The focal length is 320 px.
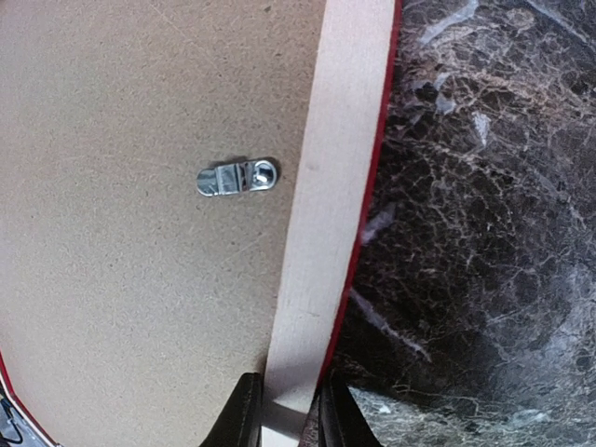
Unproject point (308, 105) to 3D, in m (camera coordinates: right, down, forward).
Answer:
(0.005, -0.031, 0.081)

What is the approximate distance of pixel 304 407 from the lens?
94mm

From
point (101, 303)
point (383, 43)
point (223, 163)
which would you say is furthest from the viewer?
point (101, 303)

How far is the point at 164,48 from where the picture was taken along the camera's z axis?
8.9cm

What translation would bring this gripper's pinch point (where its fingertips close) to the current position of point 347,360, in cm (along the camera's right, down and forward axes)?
(1.9, -0.7, 0.4)

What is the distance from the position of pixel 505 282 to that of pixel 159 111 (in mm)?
118

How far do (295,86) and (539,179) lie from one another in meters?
0.072

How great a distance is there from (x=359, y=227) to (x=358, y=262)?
15 mm

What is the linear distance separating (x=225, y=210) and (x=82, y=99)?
0.081m

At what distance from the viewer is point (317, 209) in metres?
0.081

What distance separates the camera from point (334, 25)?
0.232 ft

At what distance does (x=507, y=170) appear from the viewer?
0.072m

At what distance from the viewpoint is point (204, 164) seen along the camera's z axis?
0.303 feet

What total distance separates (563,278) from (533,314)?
0.014 meters

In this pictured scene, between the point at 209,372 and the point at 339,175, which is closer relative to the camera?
the point at 339,175

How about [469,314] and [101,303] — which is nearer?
[469,314]

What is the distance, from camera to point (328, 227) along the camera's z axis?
8.1 centimetres

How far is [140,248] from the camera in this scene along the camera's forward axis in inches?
4.19

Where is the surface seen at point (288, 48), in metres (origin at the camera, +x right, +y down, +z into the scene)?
(0.000, -0.048, 0.079)

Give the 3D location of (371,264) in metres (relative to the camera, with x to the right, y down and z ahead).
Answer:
(0.024, 0.012, 0.090)

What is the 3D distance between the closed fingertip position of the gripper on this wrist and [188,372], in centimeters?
4.5

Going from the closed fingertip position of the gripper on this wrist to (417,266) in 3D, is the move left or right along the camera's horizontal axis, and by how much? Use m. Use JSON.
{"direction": "right", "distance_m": 0.036}

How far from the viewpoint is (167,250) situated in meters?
0.103

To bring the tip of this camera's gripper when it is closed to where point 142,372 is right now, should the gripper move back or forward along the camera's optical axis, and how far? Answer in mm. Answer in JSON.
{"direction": "forward", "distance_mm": 29}

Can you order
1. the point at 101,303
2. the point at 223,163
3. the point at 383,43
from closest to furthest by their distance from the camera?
the point at 383,43 → the point at 223,163 → the point at 101,303

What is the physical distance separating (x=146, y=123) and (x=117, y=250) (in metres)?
0.050

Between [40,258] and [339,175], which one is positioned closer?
[339,175]
